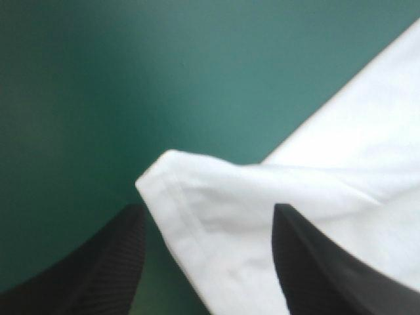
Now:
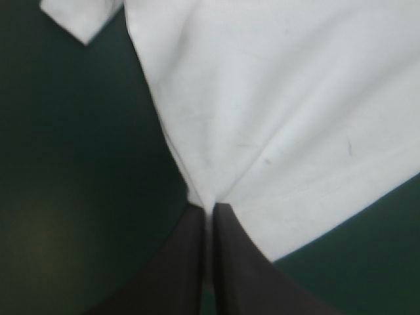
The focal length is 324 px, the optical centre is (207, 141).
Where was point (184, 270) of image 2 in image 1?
on the gripper
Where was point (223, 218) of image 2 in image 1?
on the gripper
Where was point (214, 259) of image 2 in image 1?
on the gripper
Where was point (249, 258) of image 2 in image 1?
on the gripper
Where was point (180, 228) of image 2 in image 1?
on the gripper
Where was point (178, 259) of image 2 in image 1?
on the gripper
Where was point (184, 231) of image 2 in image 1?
on the gripper
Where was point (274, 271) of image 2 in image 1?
on the gripper
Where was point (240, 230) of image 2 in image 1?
on the gripper
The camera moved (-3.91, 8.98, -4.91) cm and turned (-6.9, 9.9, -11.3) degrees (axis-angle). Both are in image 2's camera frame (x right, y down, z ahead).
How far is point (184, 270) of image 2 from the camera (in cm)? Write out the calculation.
Match in image 1: it moves with the camera, so can't triangulate
Depth by eye ≈ 7.5 cm
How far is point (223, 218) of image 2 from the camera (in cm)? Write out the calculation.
Match in image 1: it moves with the camera, so can't triangulate
Depth by eye ≈ 10.1 cm
